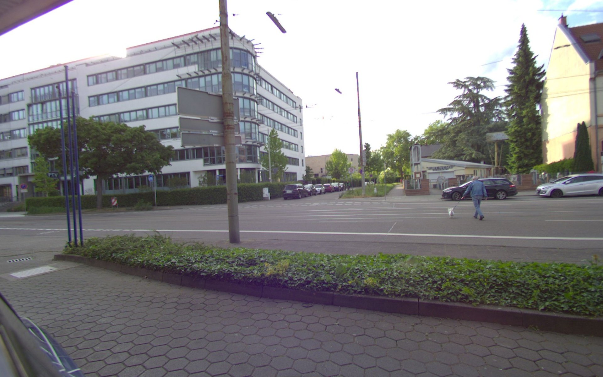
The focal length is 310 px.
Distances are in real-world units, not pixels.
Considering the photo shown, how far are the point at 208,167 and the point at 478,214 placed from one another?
35253 millimetres

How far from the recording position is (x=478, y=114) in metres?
71.1

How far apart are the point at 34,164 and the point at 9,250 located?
5280 cm

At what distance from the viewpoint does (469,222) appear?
11.4 meters

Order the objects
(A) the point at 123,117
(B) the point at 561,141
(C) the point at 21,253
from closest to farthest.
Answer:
(C) the point at 21,253, (B) the point at 561,141, (A) the point at 123,117

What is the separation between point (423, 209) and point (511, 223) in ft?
22.0

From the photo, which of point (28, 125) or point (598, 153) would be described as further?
point (28, 125)

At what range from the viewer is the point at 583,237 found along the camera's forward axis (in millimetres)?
8123

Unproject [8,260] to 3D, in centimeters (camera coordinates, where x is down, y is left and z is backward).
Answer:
(199, 808, -877)

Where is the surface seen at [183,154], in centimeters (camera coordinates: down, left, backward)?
(-480, 1702, -4695)

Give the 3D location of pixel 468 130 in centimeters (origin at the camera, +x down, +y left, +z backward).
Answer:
(-1264, -3896, -7120)

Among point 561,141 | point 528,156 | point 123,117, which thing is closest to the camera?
point 561,141

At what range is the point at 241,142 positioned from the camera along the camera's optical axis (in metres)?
9.95

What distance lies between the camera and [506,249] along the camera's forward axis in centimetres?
689

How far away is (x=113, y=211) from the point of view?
104ft

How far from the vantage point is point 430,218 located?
43.3 ft

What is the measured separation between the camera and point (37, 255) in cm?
925

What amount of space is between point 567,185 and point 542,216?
12559mm

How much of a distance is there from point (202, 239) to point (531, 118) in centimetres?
4561

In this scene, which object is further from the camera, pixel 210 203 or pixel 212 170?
pixel 212 170

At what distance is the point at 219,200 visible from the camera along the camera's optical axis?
32.2m

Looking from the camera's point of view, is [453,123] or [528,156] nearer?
[528,156]

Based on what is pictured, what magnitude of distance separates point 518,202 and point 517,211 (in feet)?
21.4
